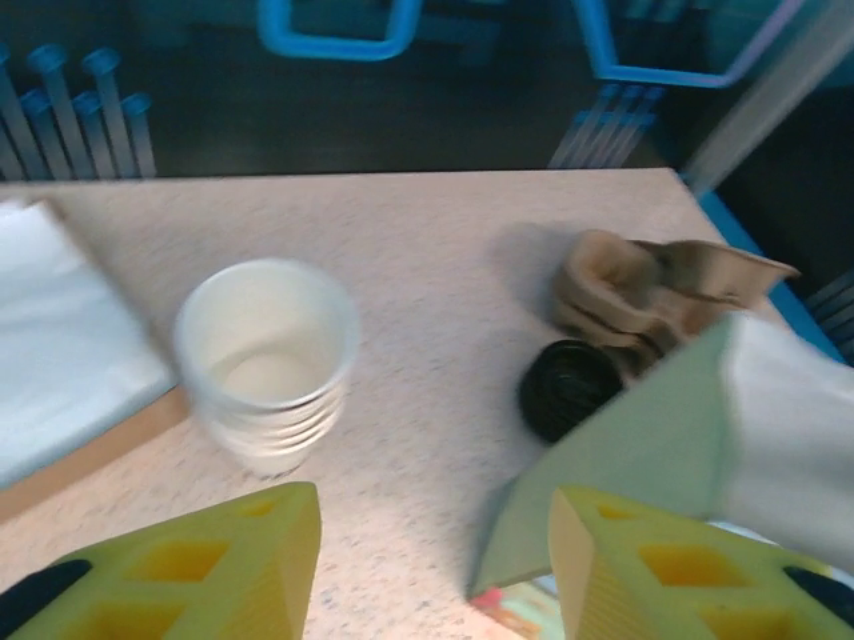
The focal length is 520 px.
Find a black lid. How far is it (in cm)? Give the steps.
Location: (569, 387)
Edge pixels: (522, 416), (603, 353)
Size in pixels = √((603 − 522)² + (416 − 353)²) = 103 px
Actual size ≈ 9.6 cm
Distance from the camera = focal length × actual size / size in pixels = 520 × 9.6 / 103 = 48.5 cm
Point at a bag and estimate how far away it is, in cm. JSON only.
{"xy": [627, 467], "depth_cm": 25.7}
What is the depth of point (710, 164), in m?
0.795
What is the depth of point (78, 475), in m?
0.354
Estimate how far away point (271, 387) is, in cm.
34.0
